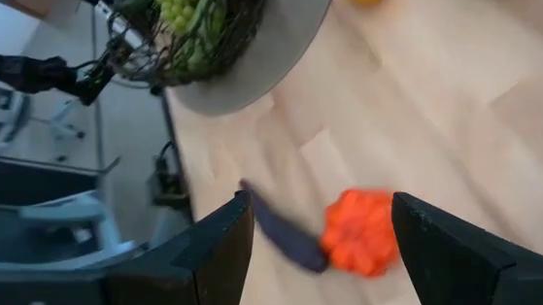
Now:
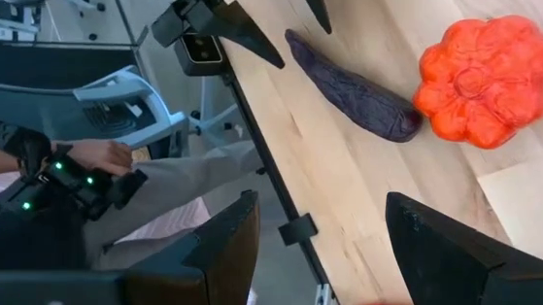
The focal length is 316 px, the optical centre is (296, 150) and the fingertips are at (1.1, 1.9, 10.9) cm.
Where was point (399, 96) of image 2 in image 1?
[317, 238]
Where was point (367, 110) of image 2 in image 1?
[294, 244]
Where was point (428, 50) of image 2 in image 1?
[330, 207]
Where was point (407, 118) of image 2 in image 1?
[319, 254]
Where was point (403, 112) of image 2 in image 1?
[317, 249]
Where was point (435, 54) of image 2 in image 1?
[333, 210]
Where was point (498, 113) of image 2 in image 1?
[369, 252]
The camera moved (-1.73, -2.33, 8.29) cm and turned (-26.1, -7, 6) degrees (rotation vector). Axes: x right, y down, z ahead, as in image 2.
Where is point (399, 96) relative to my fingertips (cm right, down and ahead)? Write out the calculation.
Same point in image 1: (317, 238)
Lens distortion: small
Corrected for the turn = (317, 238) rotated by (26.1, 7, -6) degrees = (358, 87)
Disparity in x = 358 - 399 = -41 px
Pixels from centre = 358 - 296 = 62 px
Depth = (focal length * move right - pixels from centre * move ahead) / disparity = (316 * (-1.73) - 62 * 8.29) / (-41) = (-546.68 - 513.98) / (-41) = -1060.66 / (-41) = 25.9 cm
Right of the camera = (x - centre x) * depth / focal length = (399 - 296) * 25.9 / 316 = 8.4 cm
Down from the camera = (y - centre y) * depth / focal length = (96 - 150) * 25.9 / 316 = -4.4 cm
From the fingertips = (right, down, depth) - fingertips = (8.4, -4.4, 25.9) - (1.1, 1.9, 10.9) = (7.3, -6.3, 15.0) cm
Between the fingers? no
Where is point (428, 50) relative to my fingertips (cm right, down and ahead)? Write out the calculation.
Same point in image 1: (330, 207)
Lens distortion: small
Corrected for the turn = (330, 207) rotated by (26.1, 7, -6) degrees = (370, 54)
Disparity in x = 370 - 428 = -58 px
Pixels from centre = 370 - 296 = 74 px
Depth = (focal length * move right - pixels from centre * move ahead) / disparity = (316 * (-1.73) - 74 * 8.29) / (-58) = (-546.68 - 613.46) / (-58) = -1160.14 / (-58) = 20.0 cm
Right of the camera = (x - centre x) * depth / focal length = (428 - 296) * 20.0 / 316 = 8.4 cm
Down from the camera = (y - centre y) * depth / focal length = (50 - 150) * 20.0 / 316 = -6.3 cm
From the fingertips = (right, down, depth) - fingertips = (8.4, -6.3, 20.0) - (1.1, 1.9, 10.9) = (7.3, -8.2, 9.1) cm
Between the fingers? no
